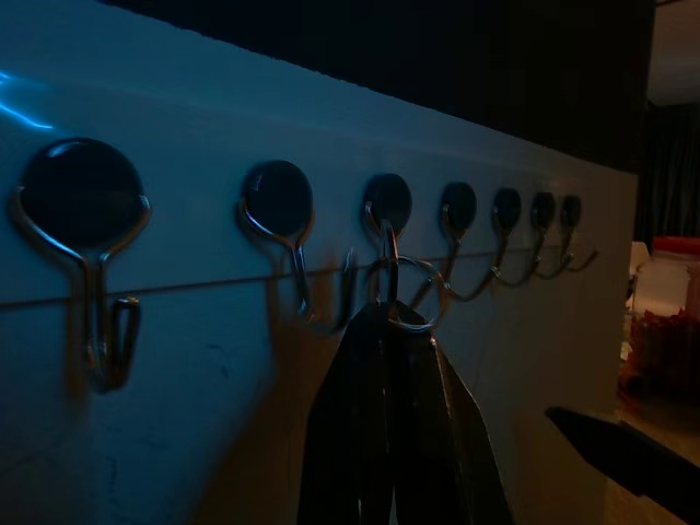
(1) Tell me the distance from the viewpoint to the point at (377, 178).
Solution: I'd say 136 millimetres.
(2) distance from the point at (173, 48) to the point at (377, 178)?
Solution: I get 67 millimetres.
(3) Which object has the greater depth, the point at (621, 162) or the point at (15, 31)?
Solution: The point at (621, 162) is deeper.
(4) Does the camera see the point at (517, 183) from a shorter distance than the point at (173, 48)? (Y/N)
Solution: N
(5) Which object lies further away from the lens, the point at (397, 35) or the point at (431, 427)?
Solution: The point at (397, 35) sits farther back.
